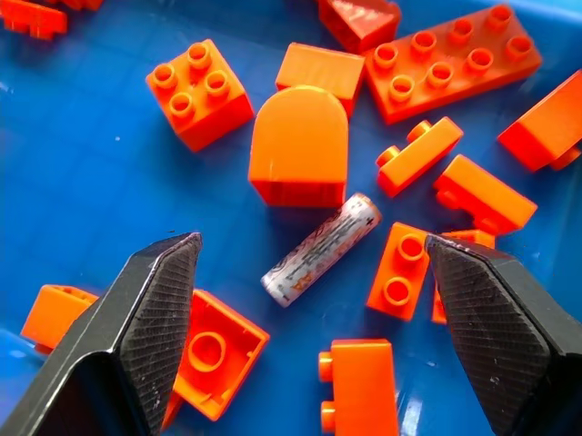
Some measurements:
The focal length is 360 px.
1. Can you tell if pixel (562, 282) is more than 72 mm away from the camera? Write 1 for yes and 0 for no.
1
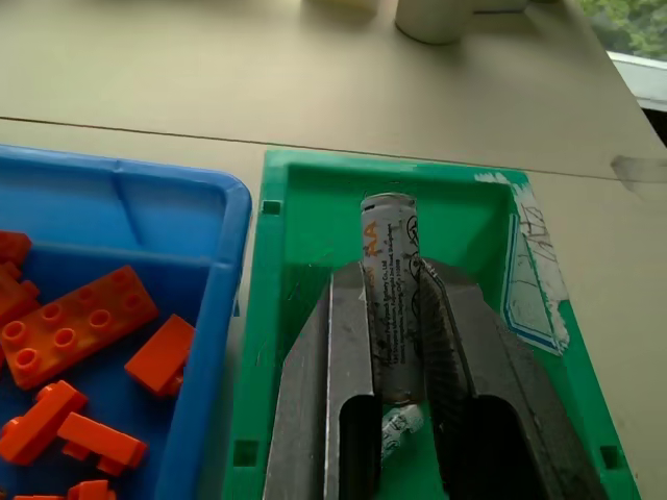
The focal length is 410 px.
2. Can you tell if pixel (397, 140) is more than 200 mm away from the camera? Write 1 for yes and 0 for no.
1
